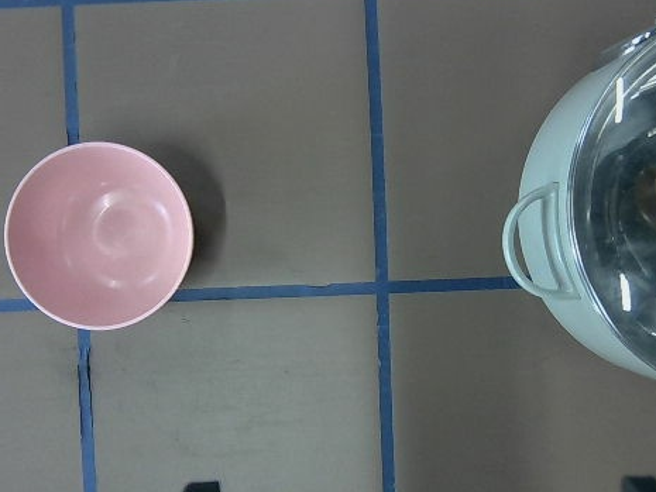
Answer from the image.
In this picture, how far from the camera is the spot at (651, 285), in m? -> ~0.461 m
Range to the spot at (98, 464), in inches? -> ~21.1 in
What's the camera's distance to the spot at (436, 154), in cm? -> ~51.6 cm
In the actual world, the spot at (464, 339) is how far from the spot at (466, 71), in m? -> ~0.213 m
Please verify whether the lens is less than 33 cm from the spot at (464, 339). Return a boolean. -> False
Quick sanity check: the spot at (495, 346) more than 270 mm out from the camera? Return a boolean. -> True
